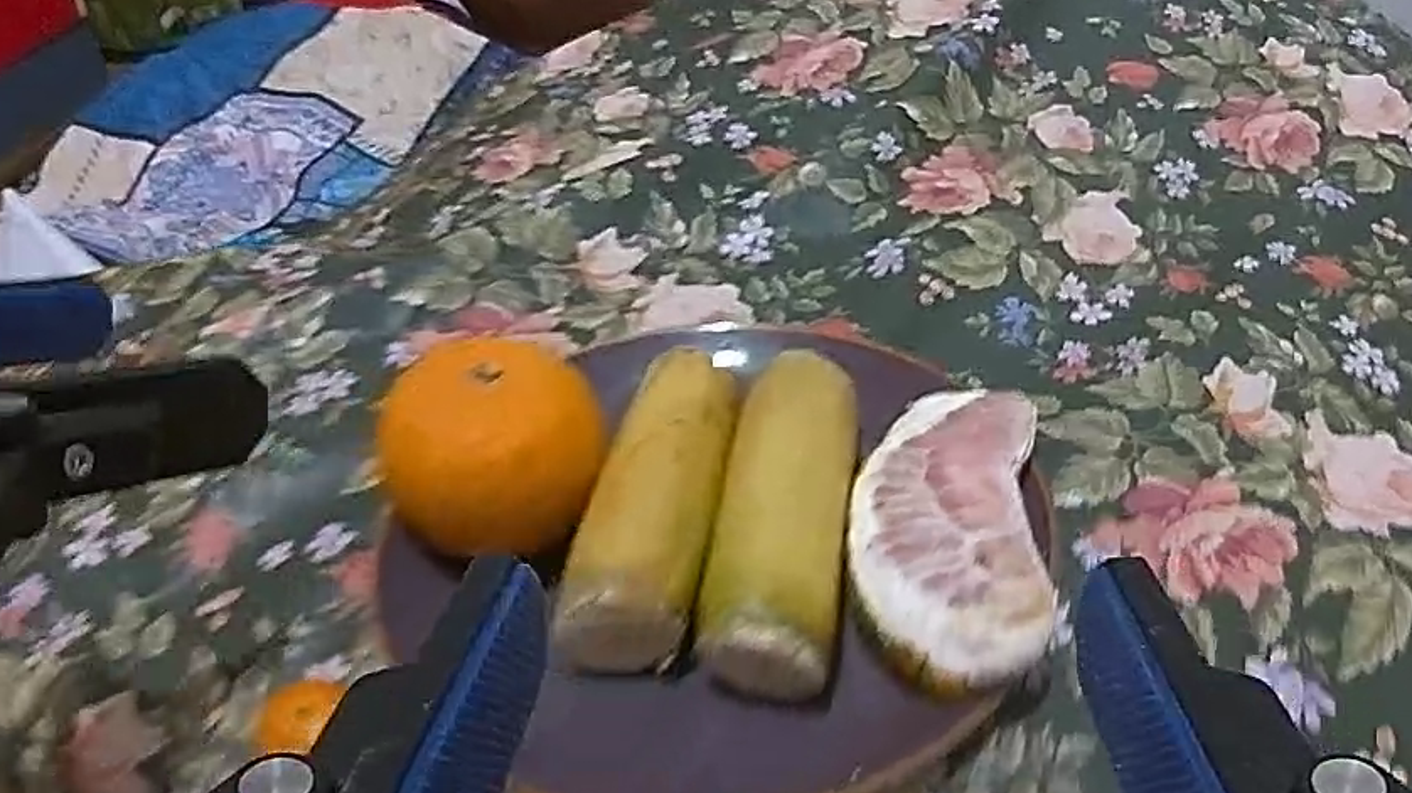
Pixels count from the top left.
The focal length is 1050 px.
Turn the picture a quarter turn clockwise: would the banana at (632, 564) be below or above the peeled pink pomelo wedge?
A. above
B. below

A

If you traced a finger across the picture starting from its right side, would it hit the banana after the peeled pink pomelo wedge?
A. yes
B. no

A

